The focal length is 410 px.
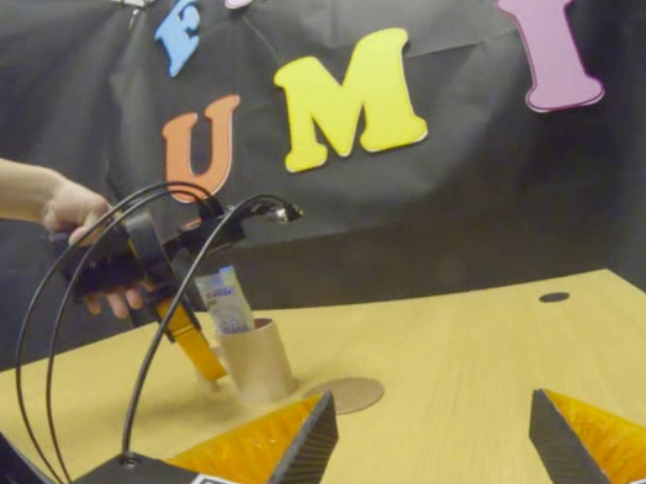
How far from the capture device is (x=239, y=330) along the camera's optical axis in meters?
0.427

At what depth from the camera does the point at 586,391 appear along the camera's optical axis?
0.899 feet

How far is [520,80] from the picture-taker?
61.4cm

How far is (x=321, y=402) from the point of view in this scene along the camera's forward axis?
0.488 feet

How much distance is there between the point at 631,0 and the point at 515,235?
622 millimetres

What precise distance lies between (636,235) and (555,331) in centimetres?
33.5

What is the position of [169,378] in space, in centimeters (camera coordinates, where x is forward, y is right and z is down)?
(56.4, -25.7, 24.0)

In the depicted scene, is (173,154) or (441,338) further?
(173,154)

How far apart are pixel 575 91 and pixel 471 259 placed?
42.6cm

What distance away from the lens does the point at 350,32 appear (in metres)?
0.840

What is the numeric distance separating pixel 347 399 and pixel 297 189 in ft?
2.028

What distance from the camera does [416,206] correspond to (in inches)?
30.52

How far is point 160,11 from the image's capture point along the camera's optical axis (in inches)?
51.55

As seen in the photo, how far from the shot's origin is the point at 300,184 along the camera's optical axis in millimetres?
913

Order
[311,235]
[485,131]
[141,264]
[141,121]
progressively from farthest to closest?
[141,121] → [311,235] → [485,131] → [141,264]

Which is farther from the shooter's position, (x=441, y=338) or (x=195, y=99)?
(x=195, y=99)

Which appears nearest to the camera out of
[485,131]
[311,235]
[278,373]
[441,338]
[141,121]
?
[278,373]

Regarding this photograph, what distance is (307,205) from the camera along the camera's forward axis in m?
0.904

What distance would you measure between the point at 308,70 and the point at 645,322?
915 mm

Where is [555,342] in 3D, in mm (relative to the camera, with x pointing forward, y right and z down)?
(396, 266, 142)

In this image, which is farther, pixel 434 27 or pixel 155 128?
pixel 155 128

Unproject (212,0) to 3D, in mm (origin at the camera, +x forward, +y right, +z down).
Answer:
(1127, -467, -932)

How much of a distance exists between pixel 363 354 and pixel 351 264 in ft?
1.153
